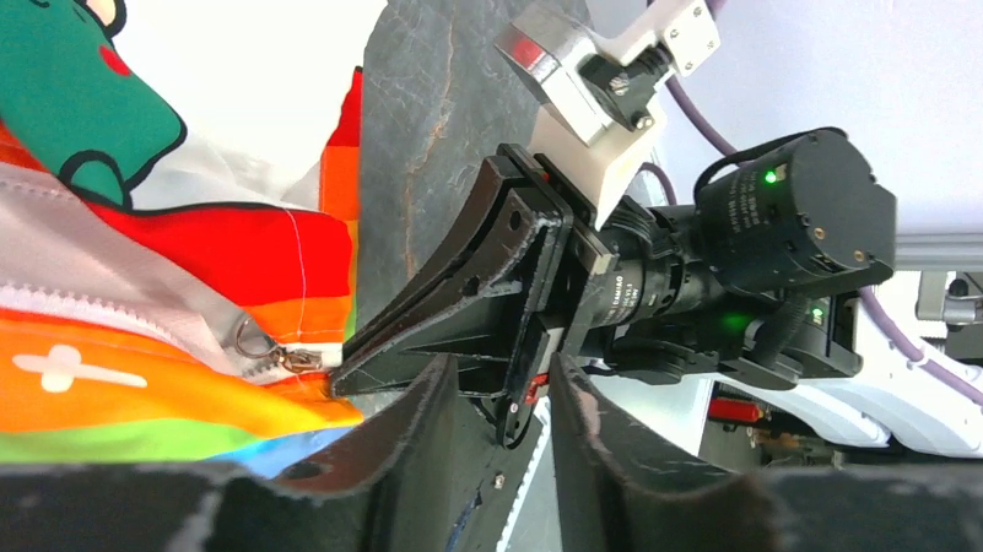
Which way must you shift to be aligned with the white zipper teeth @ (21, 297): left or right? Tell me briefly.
Should be left.
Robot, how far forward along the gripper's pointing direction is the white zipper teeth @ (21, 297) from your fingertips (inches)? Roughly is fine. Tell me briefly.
That'd be 1 inch.
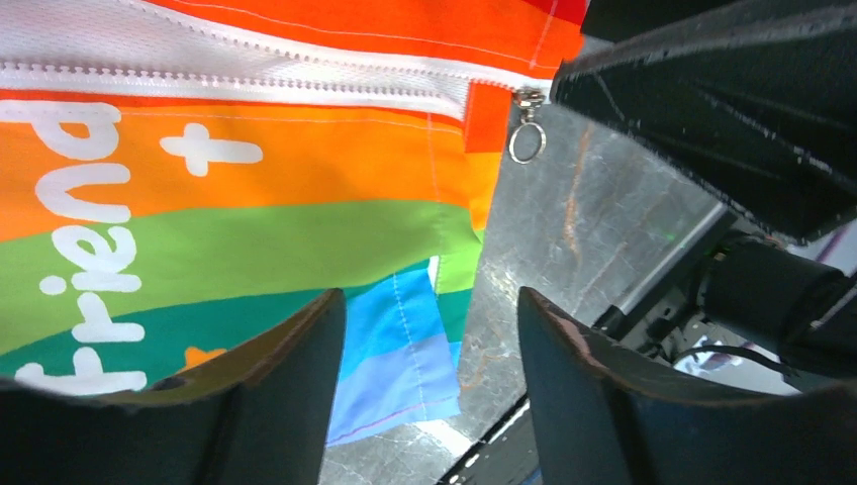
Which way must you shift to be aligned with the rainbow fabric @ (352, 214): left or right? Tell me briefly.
Should be left.
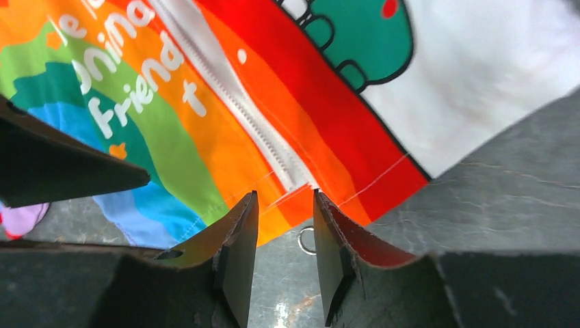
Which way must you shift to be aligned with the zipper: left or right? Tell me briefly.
Should be left.
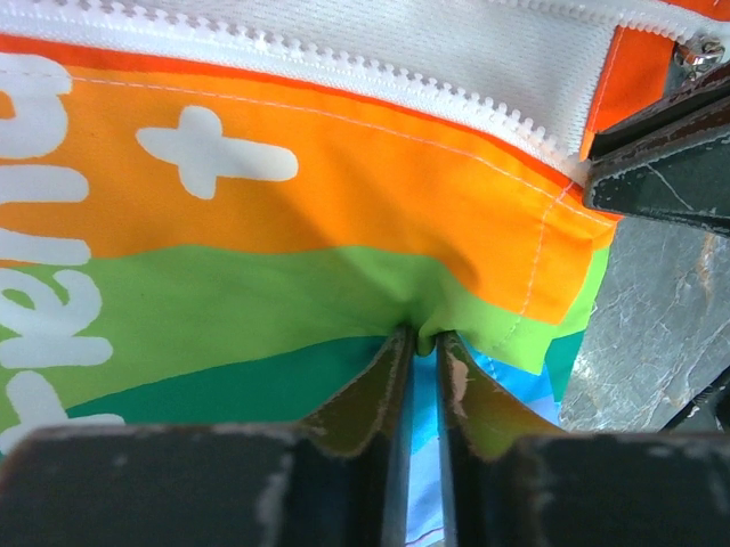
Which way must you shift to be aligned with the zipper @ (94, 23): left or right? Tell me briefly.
Should be left.
